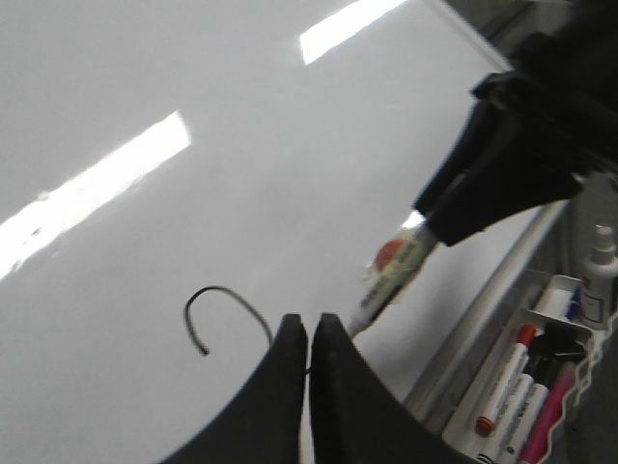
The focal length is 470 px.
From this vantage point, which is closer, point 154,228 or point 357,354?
point 357,354

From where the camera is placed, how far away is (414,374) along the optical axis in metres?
0.340

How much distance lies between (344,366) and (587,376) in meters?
0.518

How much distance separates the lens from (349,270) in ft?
1.186

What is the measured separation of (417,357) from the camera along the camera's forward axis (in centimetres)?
34.7

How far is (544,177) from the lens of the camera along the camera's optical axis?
0.778 feet

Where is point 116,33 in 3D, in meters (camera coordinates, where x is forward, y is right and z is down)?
(0.380, -0.153, -0.142)

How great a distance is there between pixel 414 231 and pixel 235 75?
22.6 cm

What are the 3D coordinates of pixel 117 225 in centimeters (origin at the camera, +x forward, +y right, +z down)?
(31.6, -12.7, 0.8)

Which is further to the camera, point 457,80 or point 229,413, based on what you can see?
point 457,80

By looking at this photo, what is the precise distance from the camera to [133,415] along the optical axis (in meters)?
0.269

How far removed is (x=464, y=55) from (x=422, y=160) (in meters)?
0.176

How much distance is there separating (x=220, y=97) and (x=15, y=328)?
8.74 inches

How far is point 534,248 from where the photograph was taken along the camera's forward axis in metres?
0.434

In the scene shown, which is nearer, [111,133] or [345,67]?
[111,133]

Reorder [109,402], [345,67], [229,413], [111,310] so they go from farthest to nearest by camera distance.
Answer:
[345,67]
[111,310]
[109,402]
[229,413]

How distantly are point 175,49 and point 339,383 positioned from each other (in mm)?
374

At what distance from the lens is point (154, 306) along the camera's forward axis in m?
0.300

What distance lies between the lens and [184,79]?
38.8 centimetres

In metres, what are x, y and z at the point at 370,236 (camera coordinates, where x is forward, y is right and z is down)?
(0.383, 0.049, 0.019)

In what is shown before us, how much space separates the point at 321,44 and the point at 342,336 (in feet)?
1.348

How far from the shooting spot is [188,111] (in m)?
0.377

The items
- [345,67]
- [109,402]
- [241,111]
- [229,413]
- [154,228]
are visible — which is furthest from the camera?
[345,67]
